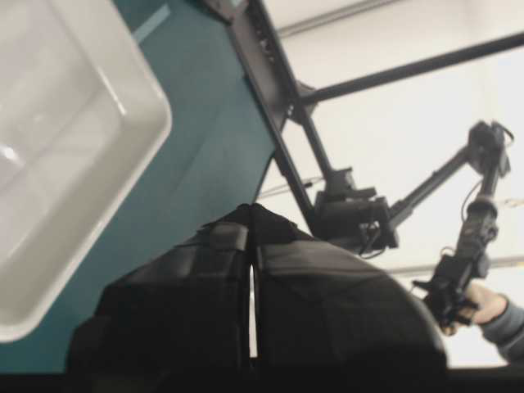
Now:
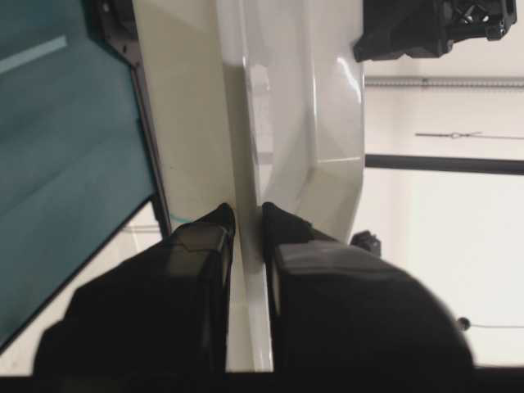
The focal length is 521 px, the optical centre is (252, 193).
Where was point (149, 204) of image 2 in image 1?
[273, 161]
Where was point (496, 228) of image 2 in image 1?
out of view
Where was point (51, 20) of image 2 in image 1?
out of view
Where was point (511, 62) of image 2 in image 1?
out of view
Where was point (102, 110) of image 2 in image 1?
[215, 74]
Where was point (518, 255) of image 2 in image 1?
out of view
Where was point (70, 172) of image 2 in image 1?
[208, 141]
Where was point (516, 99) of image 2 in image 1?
out of view
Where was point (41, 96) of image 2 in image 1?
[167, 68]
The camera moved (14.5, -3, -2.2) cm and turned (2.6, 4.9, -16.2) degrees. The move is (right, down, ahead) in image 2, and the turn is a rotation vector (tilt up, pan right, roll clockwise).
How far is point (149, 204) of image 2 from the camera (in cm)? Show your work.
Match in image 1: (273, 161)
Lens distortion: small
Without the rotation = (273, 161) rotated by (-2.6, -4.9, 16.2) degrees = (234, 185)
Disparity in x = 234 - 149 = 85 px
Pixels from centre = 234 - 252 = -18 px
Depth = (focal length * move right - pixels from centre * move ahead) / disparity = (521 * 14.5 - (-18) * (-2.2)) / 85 = (7554.5 - 39.6) / 85 = 7514.9 / 85 = 88.4 cm
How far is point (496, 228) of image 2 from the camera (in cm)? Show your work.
Match in image 1: out of view, so can't triangulate
Estimated depth: about 157.7 cm
